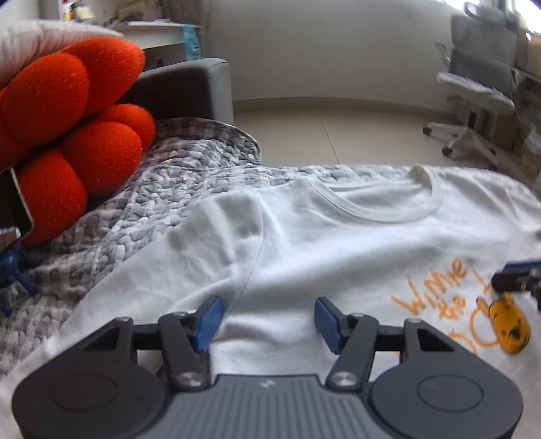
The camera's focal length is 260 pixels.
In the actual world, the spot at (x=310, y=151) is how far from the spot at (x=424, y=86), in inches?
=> 53.3 inches
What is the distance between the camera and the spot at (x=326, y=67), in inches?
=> 66.9 inches
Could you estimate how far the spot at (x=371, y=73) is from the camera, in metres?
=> 1.688 metres
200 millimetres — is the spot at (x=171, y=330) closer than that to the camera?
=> yes
